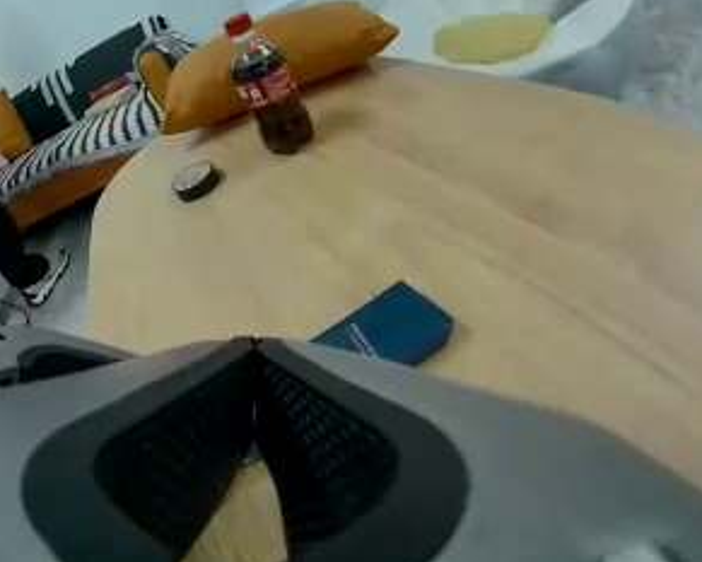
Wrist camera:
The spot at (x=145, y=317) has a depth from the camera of 28.0 centimeters.
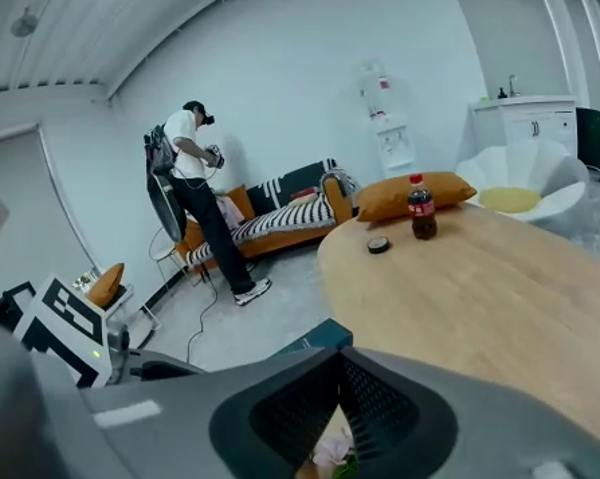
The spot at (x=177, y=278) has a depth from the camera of 251.8 centimeters.
